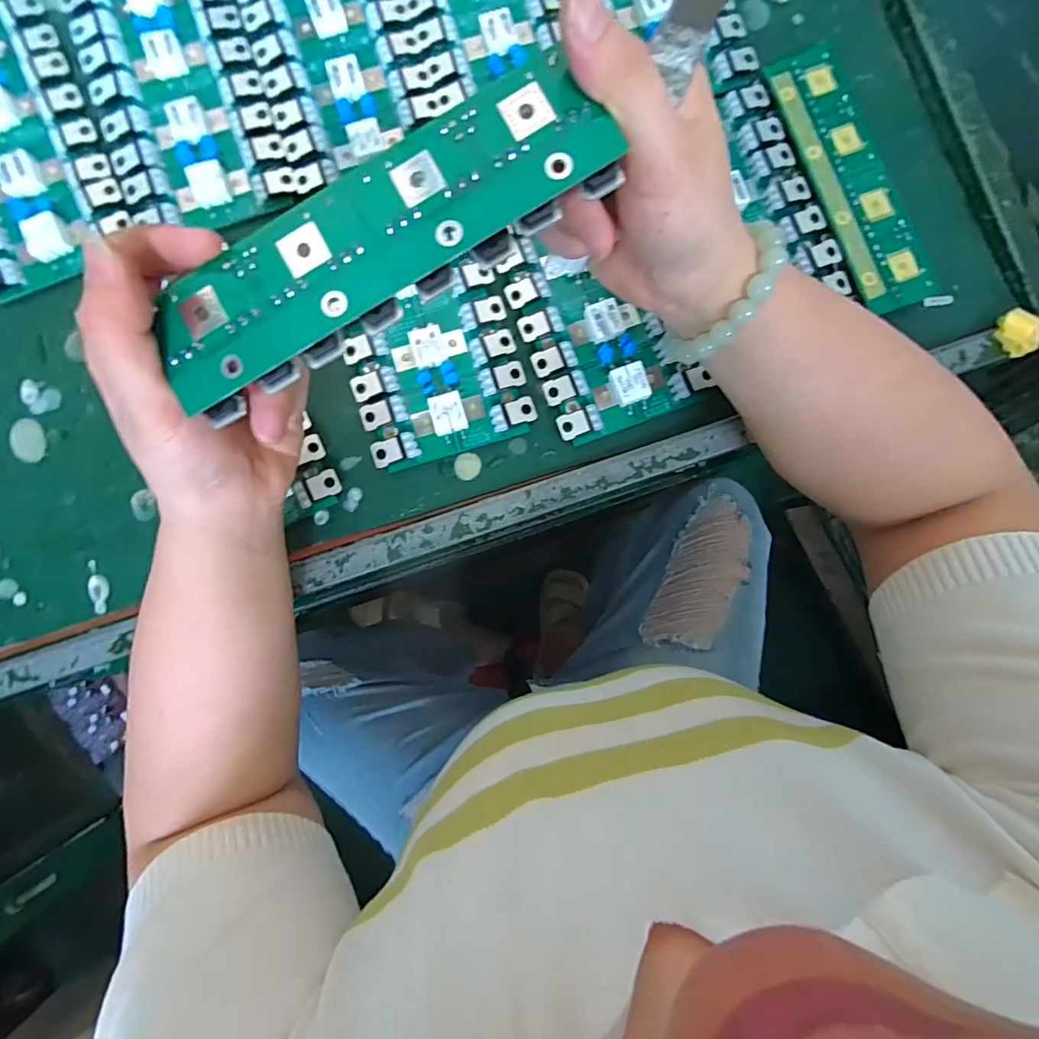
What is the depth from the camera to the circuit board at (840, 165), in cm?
31.9
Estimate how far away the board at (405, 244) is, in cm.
17.9
